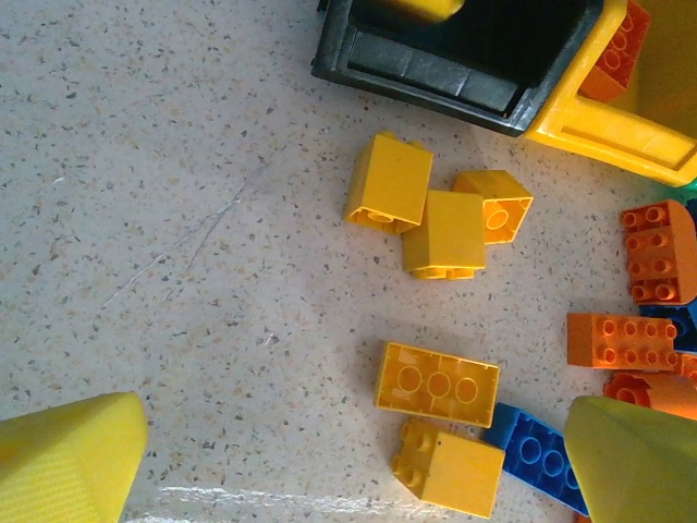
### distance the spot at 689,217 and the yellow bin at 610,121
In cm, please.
8.7 centimeters

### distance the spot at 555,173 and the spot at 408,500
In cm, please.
21.5 centimeters

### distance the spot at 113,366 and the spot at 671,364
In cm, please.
30.5 centimeters

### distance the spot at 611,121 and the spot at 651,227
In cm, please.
8.2 centimeters

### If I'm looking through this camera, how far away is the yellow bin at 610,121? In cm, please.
23.1 centimeters

